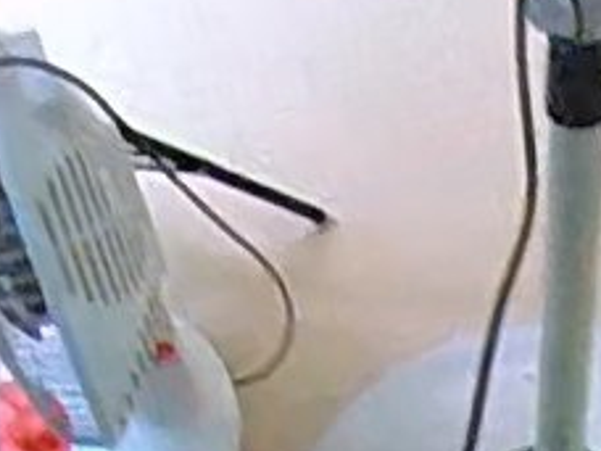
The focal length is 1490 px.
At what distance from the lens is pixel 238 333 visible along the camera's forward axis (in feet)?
3.845

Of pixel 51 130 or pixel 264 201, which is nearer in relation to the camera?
pixel 51 130

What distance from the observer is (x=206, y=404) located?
1129 mm

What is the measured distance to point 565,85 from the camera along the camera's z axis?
0.767m

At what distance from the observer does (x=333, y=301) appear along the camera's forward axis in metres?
1.240

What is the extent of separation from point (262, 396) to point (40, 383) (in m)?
0.171

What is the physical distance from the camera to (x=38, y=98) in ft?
3.022

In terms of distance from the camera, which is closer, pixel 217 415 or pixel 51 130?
pixel 51 130

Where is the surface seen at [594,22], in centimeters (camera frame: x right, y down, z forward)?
(14.5, -10.1, 73.0)

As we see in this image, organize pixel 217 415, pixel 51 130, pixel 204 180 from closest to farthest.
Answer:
pixel 51 130 < pixel 217 415 < pixel 204 180

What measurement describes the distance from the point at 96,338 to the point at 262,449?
0.236 meters

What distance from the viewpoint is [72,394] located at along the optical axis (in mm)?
1099

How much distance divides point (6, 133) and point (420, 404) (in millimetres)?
392

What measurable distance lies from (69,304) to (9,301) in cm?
12.8

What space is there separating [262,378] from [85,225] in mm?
280

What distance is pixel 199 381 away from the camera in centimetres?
112.7

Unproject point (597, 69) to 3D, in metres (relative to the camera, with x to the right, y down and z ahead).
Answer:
(0.153, -0.081, 0.763)

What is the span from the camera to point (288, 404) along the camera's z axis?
3.817 ft

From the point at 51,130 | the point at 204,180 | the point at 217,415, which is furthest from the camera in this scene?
the point at 204,180

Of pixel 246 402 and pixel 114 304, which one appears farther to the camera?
pixel 246 402

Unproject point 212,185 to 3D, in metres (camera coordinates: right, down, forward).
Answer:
(-0.071, -0.032, 1.231)

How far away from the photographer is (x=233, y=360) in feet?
3.807

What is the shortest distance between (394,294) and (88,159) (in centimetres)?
39.3
